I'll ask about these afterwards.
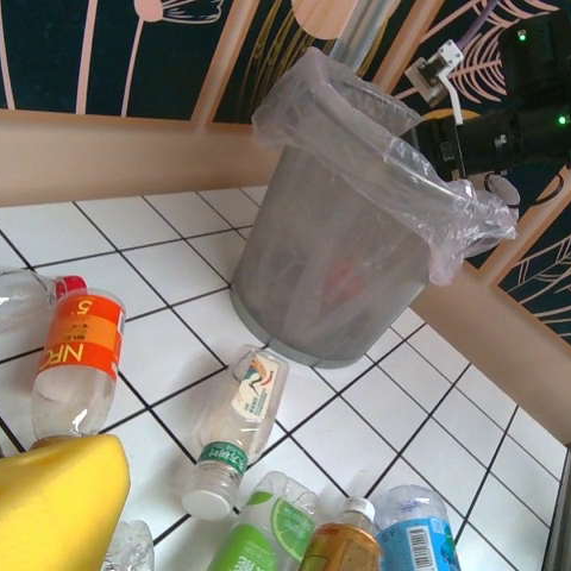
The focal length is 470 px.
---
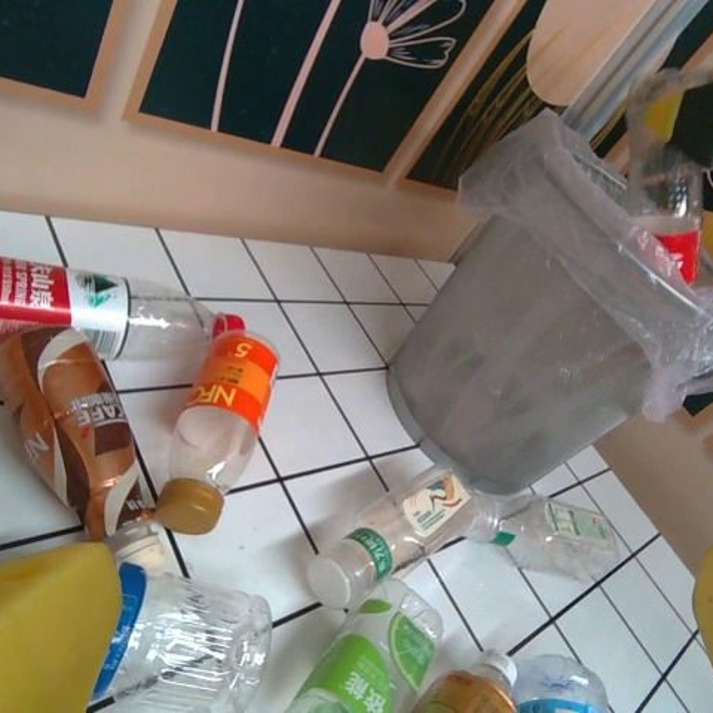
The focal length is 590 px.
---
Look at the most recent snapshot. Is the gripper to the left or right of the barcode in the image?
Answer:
Right
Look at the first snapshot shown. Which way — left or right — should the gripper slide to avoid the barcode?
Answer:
Left
